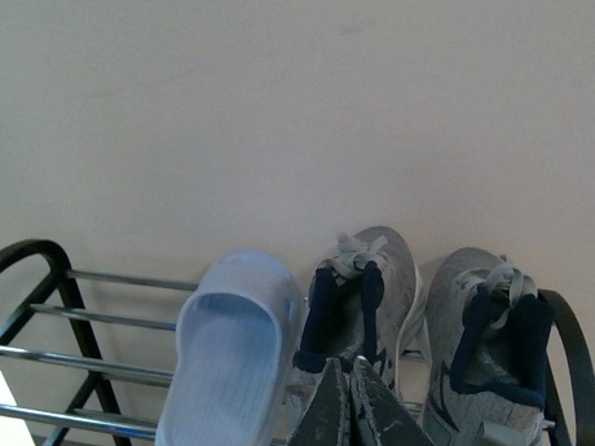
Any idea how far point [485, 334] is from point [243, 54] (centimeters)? 29.2 cm.
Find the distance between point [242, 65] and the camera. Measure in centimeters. 44.3 cm.
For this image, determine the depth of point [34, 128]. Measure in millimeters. 506 mm.
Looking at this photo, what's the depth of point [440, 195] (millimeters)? 474 mm.
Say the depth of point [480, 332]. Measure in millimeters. 337 mm.
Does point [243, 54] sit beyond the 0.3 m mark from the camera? Yes.
